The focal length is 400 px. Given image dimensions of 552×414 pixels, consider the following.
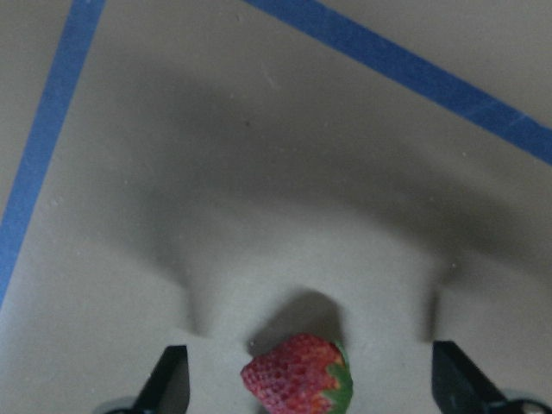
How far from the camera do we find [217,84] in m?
0.132

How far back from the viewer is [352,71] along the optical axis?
0.129 m

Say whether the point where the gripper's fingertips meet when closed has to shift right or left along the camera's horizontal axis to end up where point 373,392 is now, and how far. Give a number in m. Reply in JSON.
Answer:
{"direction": "right", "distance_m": 0.026}

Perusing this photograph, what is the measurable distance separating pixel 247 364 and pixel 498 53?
136 mm

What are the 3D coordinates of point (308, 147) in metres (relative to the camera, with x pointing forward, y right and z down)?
(0.136, 0.011, -0.021)

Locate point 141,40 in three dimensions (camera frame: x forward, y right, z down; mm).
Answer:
(130, -44, -54)

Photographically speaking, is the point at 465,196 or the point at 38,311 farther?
the point at 38,311

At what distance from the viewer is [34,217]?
0.485ft

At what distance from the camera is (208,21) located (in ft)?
0.419

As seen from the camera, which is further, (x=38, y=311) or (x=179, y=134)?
(x=38, y=311)

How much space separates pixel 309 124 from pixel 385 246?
0.168 feet

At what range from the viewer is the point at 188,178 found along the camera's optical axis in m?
0.141

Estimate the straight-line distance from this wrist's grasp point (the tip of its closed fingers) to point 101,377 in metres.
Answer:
0.085

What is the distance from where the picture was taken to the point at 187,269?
0.150m

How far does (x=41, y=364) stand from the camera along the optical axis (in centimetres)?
16.4

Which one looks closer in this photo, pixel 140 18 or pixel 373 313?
pixel 140 18

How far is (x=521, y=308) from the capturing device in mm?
147

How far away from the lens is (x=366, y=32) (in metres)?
0.126

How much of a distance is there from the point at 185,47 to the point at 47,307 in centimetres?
11.3

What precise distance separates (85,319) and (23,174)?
60mm

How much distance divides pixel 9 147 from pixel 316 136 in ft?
0.356

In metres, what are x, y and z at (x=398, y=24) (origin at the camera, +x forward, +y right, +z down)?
(0.125, 0.038, -0.057)

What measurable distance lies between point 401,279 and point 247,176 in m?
0.067

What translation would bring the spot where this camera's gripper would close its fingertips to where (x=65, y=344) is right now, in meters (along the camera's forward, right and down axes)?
(0.001, -0.097, -0.003)
